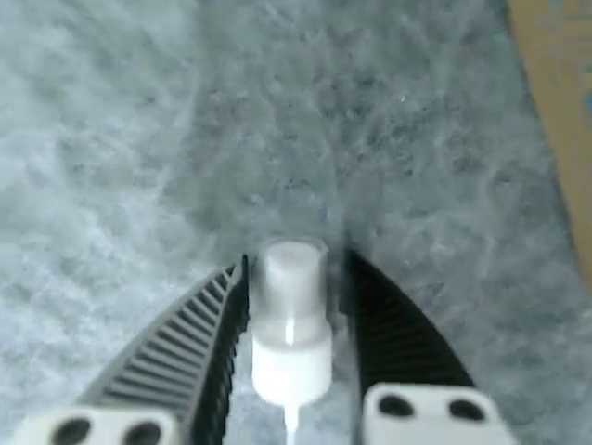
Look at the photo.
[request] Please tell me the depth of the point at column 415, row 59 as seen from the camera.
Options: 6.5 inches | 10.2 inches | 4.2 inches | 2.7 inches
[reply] 4.2 inches
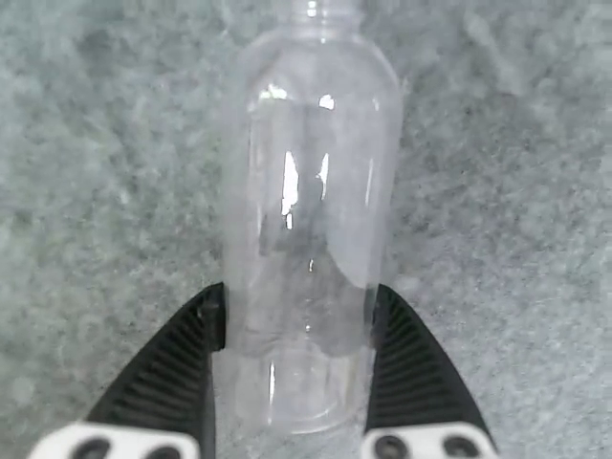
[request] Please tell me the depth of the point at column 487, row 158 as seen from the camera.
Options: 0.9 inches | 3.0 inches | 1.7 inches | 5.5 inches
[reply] 5.5 inches
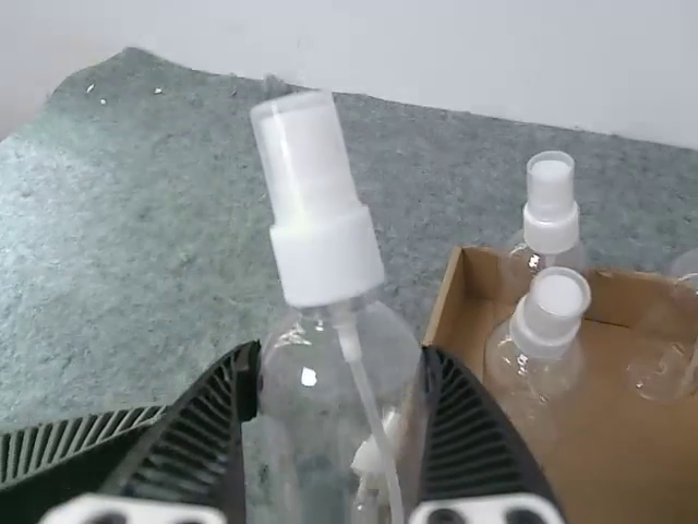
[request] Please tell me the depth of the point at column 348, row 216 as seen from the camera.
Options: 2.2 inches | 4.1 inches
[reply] 4.1 inches
